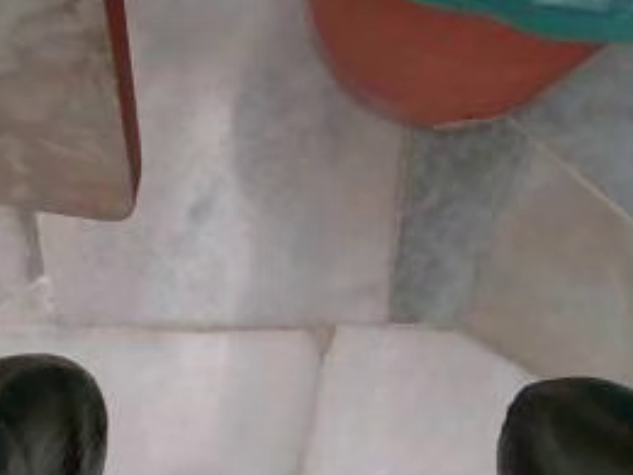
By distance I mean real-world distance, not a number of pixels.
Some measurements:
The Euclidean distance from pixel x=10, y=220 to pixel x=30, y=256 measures 2.9 centimetres.
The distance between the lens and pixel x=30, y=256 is 66.1 centimetres.
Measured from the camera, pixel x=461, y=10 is 50.7 centimetres away.
